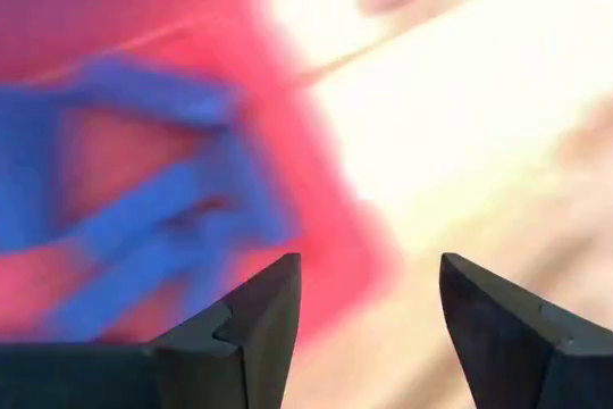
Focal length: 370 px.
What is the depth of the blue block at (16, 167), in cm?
18.6
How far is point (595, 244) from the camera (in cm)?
34.8
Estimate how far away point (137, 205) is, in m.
0.192
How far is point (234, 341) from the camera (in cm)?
5.8
